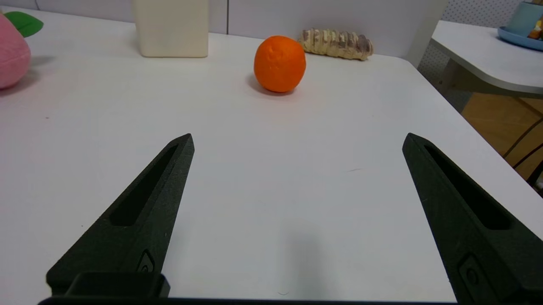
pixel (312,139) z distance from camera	32.2 centimeters
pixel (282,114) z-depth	36.0 centimeters
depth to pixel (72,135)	28.3 centimeters
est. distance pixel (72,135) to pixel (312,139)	25.7 centimeters
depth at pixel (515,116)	185.0 centimeters
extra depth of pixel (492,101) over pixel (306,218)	157.2 centimeters
